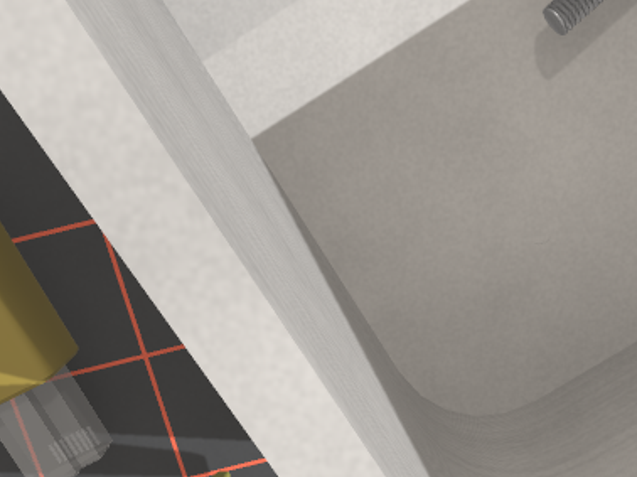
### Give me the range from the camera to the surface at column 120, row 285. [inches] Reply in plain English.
The camera is separated from the surface at column 120, row 285 by 5 inches.

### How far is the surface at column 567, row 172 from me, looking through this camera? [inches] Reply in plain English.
The surface at column 567, row 172 sits 4 inches from the camera.

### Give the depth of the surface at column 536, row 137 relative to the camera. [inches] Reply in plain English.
The surface at column 536, row 137 lies at roughly 4 inches from the camera.

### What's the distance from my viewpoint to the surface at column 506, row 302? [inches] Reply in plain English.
Along the camera's viewing axis, the surface at column 506, row 302 is 4 inches out.

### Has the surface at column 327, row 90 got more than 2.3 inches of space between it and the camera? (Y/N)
Y.

